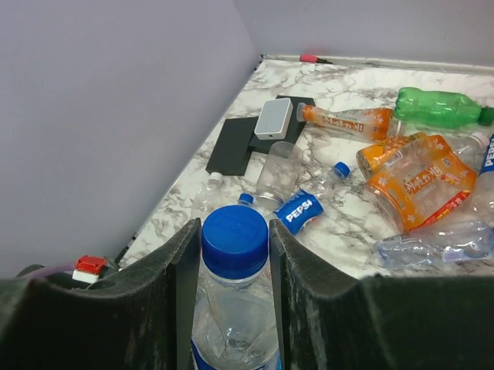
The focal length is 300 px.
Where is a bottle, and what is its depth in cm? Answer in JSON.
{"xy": [441, 109], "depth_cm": 53.1}
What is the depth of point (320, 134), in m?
0.673
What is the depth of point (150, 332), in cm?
6.6
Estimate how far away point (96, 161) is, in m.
0.678
